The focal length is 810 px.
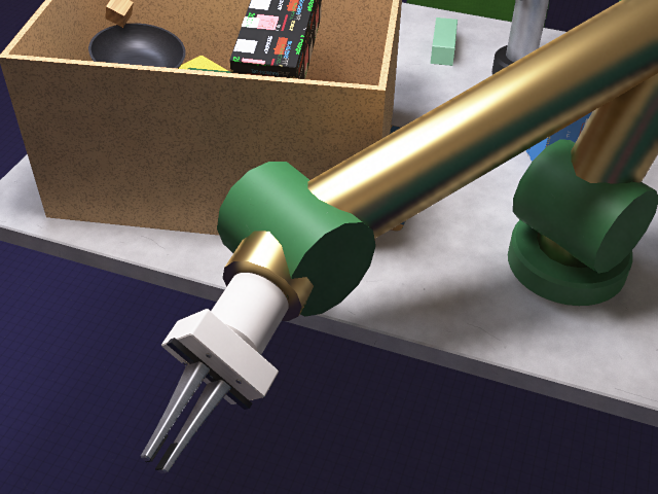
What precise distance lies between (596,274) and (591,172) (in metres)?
0.120

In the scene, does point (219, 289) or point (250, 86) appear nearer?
point (250, 86)

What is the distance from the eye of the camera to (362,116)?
2.717ft

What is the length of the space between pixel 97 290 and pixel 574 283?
1458mm

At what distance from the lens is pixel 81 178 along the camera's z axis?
3.078 ft

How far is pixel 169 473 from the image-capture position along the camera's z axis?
1.684 metres

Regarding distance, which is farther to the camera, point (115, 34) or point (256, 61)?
point (115, 34)

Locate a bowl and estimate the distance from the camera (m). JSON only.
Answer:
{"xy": [138, 46], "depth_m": 1.033}

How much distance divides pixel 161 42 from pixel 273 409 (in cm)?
99.3

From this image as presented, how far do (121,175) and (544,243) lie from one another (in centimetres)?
48.1

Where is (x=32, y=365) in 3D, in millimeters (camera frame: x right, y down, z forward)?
(-686, 275, 1882)

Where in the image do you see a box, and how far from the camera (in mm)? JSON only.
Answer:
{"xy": [277, 38], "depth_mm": 881}

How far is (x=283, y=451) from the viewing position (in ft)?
5.666

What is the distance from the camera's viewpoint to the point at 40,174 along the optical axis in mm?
942

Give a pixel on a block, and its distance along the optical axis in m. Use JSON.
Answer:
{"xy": [444, 41], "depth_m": 1.248}

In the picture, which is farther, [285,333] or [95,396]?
[285,333]

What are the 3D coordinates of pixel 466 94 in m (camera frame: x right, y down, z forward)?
(0.128, -0.142, 0.759)

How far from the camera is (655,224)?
39.21 inches

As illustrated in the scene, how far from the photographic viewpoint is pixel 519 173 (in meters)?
1.066

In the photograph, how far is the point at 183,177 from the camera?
3.006ft
